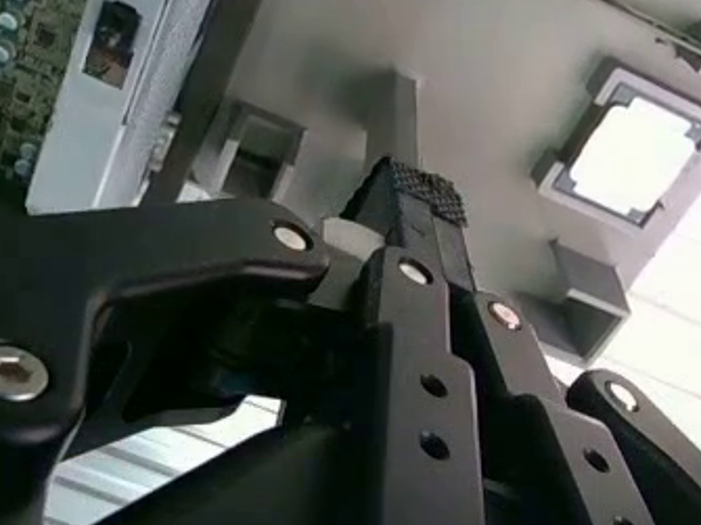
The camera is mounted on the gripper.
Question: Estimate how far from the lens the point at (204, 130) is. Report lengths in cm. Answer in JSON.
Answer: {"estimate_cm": 36.5}

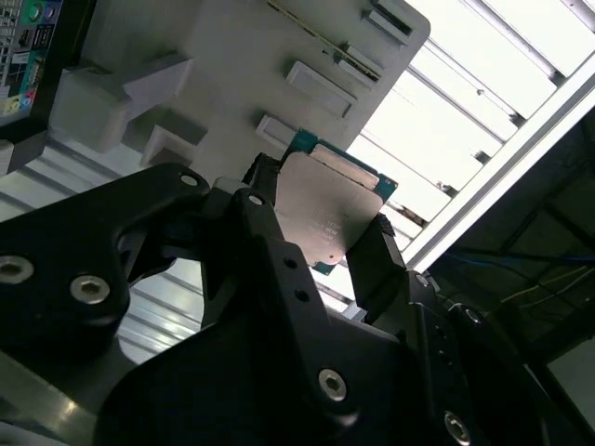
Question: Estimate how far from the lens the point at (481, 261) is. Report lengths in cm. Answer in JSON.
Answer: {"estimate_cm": 129.7}

